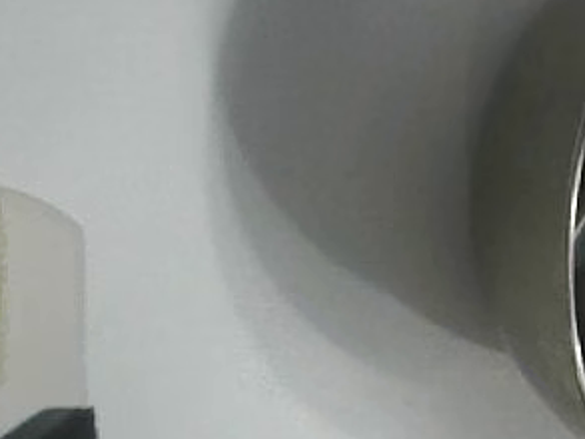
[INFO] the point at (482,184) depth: 14.3 inches
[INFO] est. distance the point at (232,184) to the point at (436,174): 3.2 inches
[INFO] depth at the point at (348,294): 14.2 inches
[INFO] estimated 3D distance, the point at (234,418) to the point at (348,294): 2.2 inches
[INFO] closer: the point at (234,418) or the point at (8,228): the point at (8,228)
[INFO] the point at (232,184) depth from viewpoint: 13.1 inches
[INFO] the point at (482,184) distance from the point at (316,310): 2.9 inches
